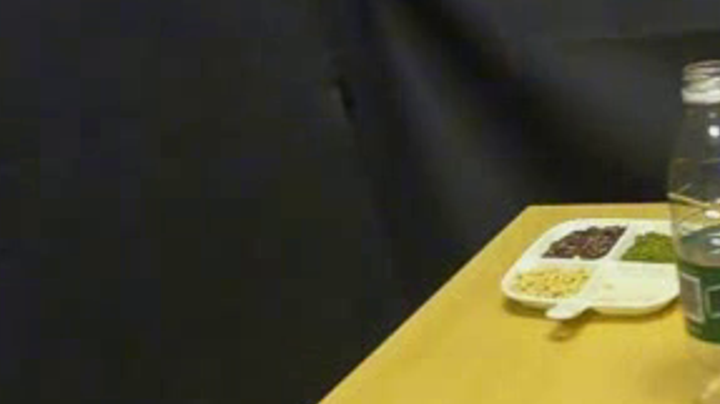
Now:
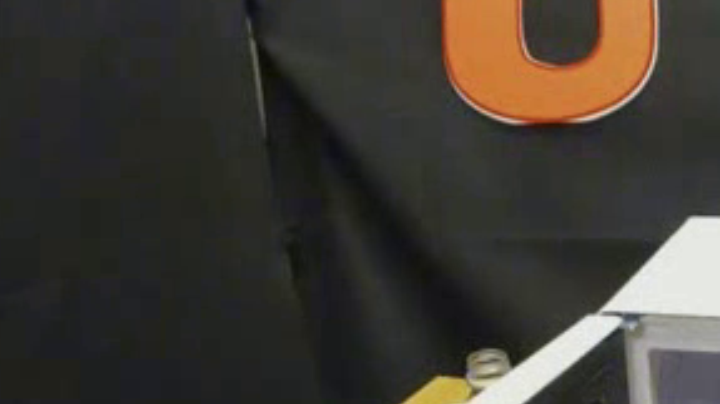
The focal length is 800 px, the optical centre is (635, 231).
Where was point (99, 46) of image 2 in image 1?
out of view
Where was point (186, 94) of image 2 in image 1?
out of view
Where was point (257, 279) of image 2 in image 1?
[305, 126]
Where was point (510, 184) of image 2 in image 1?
out of view
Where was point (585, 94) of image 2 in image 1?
out of view
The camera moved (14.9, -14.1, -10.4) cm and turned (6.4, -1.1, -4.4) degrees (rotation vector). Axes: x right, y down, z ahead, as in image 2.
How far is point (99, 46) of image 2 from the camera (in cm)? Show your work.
Same point in image 1: out of view, so can't triangulate
Estimated depth ≈ 77.5 cm
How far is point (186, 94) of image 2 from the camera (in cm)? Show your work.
Same point in image 1: out of view, so can't triangulate
Estimated depth ≈ 87.8 cm
